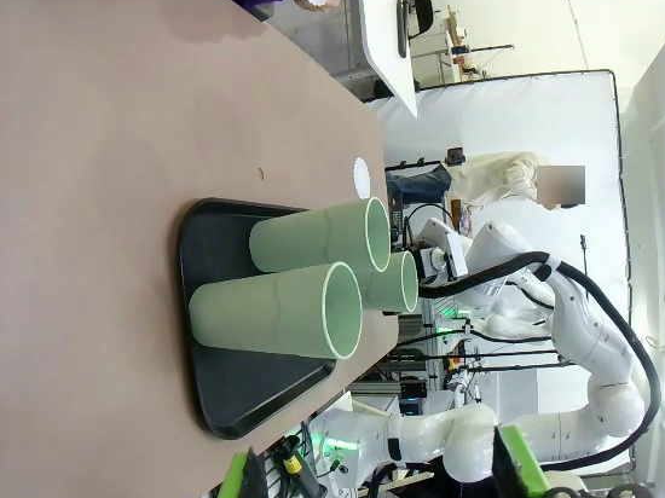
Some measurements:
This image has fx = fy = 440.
> Give me the range from the camera to the cup near (305, 312). Answer in cm.
35.2 centimetres.
> Give me the range from the camera to the black tray. Answer in cm.
50.7 centimetres.
> I'm wondering whether the cup near (305, 312) is less wide than 18 centimetres. Return a boolean.
True
> Before I go further, how long is the cup near (305, 312)? Answer in cm.
16.9 centimetres.
